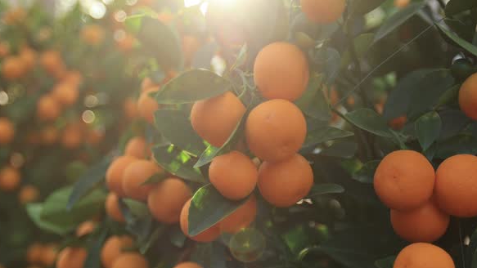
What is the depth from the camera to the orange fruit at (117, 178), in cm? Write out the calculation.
Edges: (125, 155), (114, 192)
Real span across the view ≈ 5.8 cm
Span in the image = sqrt((125 - 114)^2 + (192 - 155)^2) = 39 px
Focal length ≈ 510 px
Depth = focal length * real span / span in the image = 510 * 5.8 / 39 = 75.8 cm
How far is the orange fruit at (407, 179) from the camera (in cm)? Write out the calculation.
Edges: (373, 181), (435, 180)
Real span across the view ≈ 6.0 cm
Span in the image = sqrt((435 - 373)^2 + (181 - 180)^2) = 62 px
Depth = focal length * real span / span in the image = 510 * 6.0 / 62 = 49.4 cm
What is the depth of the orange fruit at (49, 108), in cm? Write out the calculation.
Edges: (49, 94), (49, 120)
Real span across the view ≈ 9.2 cm
Span in the image = 120 - 94 = 26 px
Depth = focal length * real span / span in the image = 510 * 9.2 / 26 = 180.5 cm
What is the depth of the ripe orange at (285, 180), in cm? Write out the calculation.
Edges: (257, 180), (314, 180)
Real span across the view ≈ 5.7 cm
Span in the image = 314 - 257 = 57 px
Depth = focal length * real span / span in the image = 510 * 5.7 / 57 = 51.0 cm
